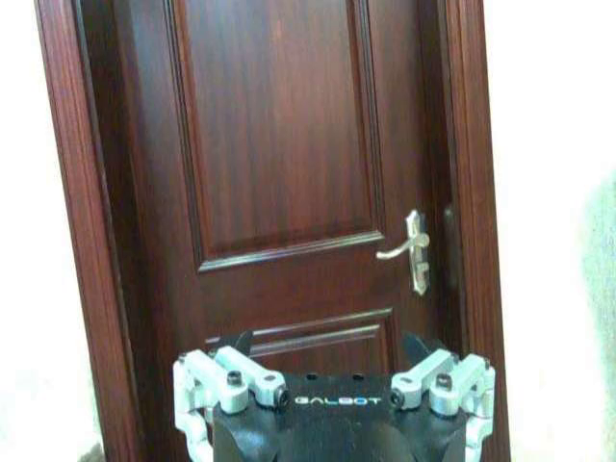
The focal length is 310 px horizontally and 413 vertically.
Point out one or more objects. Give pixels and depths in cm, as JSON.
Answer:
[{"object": "dark door", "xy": [289, 183], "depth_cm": 73.4}]

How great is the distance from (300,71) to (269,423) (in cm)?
68.1

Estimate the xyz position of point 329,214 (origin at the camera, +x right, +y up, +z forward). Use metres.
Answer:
(0.041, 0.035, 0.737)

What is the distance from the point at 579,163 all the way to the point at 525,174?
0.108 meters

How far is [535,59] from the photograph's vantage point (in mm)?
612

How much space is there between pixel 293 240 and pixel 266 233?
2.54 inches

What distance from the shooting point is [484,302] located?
62.1 centimetres

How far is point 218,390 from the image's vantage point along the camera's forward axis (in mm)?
138

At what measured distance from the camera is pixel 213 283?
746 millimetres

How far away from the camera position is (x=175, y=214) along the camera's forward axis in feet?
2.417

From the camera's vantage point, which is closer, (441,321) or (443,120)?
(443,120)

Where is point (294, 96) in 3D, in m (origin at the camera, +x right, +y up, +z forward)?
(-0.042, 0.237, 0.722)

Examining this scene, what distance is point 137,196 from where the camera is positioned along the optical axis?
731 mm

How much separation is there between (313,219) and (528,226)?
17.65 inches

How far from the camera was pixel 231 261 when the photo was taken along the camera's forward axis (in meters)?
0.743

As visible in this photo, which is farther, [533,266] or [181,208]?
[181,208]

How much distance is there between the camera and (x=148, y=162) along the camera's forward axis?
72.9 centimetres
